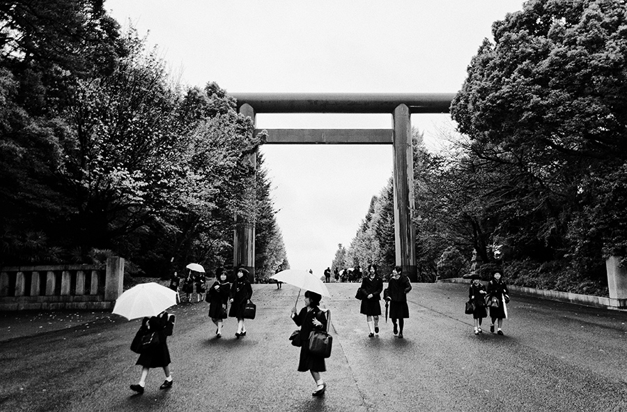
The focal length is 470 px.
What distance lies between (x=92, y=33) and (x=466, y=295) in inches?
655

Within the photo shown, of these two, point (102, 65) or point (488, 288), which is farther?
point (102, 65)

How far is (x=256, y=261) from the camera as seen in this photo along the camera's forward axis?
147 feet

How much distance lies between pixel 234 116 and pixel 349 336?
19043 millimetres

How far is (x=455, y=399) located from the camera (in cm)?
539

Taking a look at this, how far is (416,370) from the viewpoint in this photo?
6.79 m

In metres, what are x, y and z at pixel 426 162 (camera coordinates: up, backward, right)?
(2.64, -28.67, 6.87)

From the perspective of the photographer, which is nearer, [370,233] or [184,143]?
[184,143]

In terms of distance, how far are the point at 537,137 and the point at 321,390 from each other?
43.8 feet

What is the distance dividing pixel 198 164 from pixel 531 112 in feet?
41.7

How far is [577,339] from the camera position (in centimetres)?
903

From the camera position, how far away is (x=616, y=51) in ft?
44.3

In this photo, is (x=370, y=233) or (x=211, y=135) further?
(x=370, y=233)

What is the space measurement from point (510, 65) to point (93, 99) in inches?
581

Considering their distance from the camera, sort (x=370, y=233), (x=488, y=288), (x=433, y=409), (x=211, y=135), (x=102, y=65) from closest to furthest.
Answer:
(x=433, y=409), (x=488, y=288), (x=102, y=65), (x=211, y=135), (x=370, y=233)

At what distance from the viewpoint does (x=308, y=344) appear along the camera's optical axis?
571 cm

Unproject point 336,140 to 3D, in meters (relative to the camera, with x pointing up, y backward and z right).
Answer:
(4.45, -31.95, 1.59)

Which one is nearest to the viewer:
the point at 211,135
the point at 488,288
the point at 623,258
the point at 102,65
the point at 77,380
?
the point at 77,380

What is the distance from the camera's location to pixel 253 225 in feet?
98.6

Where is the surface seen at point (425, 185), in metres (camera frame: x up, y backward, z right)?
(1.31, -30.47, 7.25)

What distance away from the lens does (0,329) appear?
1157 centimetres

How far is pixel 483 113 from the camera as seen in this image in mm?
16391

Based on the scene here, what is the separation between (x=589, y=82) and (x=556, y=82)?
36.0 inches
